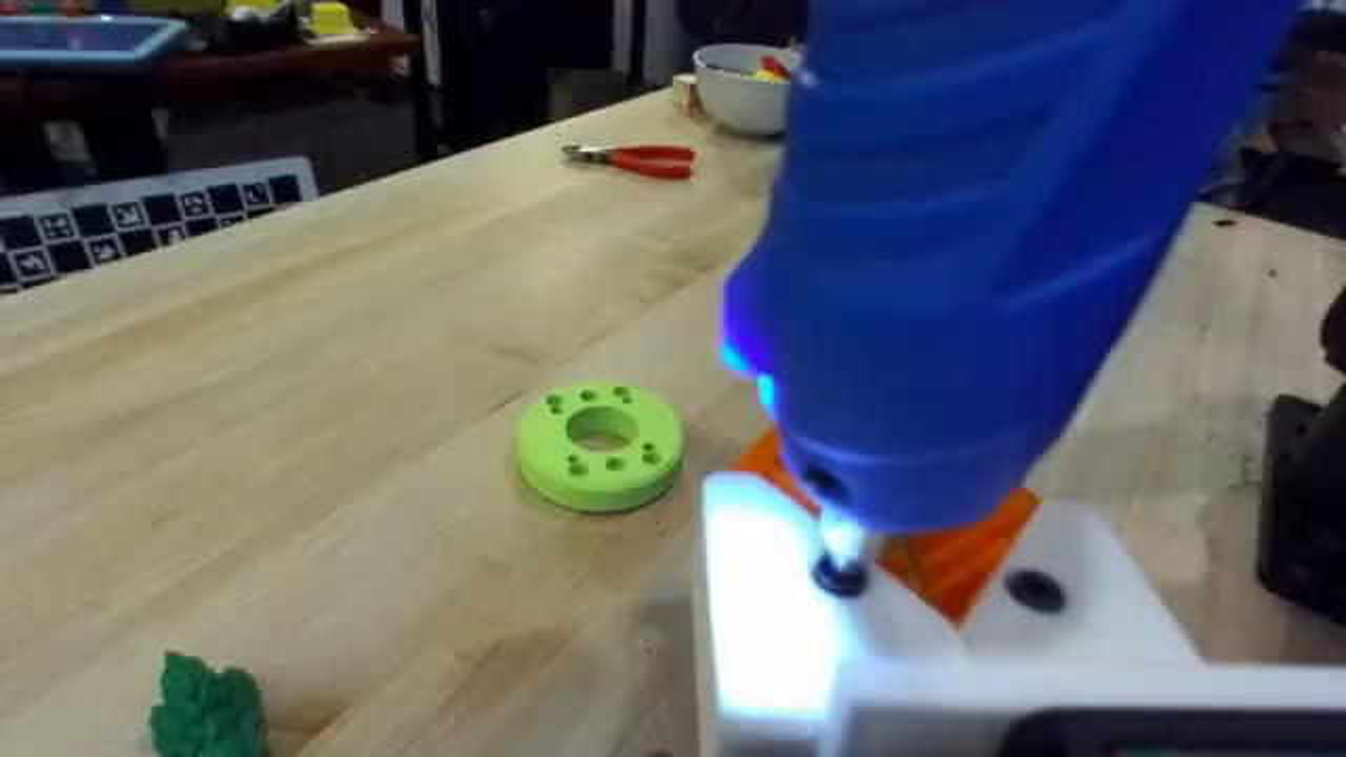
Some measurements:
Does the green disc have a width larger than 40mm?
Answer: yep
